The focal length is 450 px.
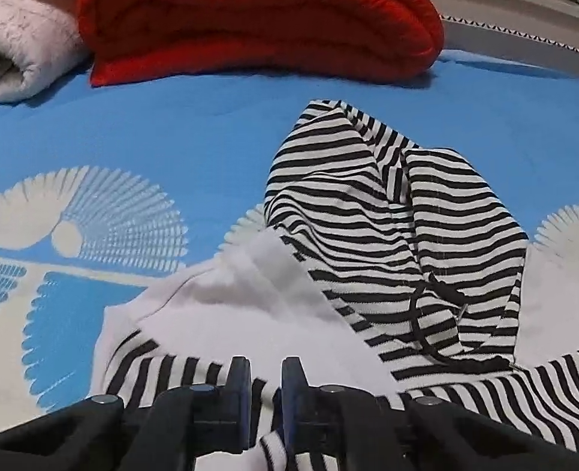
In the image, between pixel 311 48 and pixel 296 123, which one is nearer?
pixel 296 123

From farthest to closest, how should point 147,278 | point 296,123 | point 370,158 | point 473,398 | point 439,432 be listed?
point 296,123
point 370,158
point 147,278
point 473,398
point 439,432

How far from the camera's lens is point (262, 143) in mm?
516

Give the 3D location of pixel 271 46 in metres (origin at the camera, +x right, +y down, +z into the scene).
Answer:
(-0.025, -0.284, 0.628)

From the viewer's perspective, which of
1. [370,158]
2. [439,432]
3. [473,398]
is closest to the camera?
[439,432]

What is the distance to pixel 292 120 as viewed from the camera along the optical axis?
0.559 meters

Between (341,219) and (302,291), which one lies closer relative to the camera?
(302,291)

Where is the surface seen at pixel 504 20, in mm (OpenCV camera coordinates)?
(565, -568, 971)

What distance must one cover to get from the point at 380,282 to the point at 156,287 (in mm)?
172

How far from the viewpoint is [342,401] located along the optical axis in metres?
0.096

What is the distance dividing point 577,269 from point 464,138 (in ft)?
0.792

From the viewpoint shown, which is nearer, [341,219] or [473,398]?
[473,398]

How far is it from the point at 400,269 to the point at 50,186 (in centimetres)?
37.7

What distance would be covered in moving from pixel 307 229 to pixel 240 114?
285 millimetres

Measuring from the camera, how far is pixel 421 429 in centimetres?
8.3

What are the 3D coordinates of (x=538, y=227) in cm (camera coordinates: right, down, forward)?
(26.8, -1.1, 42.6)

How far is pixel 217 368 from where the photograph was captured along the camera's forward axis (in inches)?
11.00

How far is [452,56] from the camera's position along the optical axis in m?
0.762

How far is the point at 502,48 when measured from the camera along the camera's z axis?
33.46 inches

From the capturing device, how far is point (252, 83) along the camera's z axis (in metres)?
0.638

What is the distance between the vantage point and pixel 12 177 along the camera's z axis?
45.8 cm

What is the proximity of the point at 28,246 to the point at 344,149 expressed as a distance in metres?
0.326

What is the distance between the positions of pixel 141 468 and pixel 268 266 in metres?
0.257
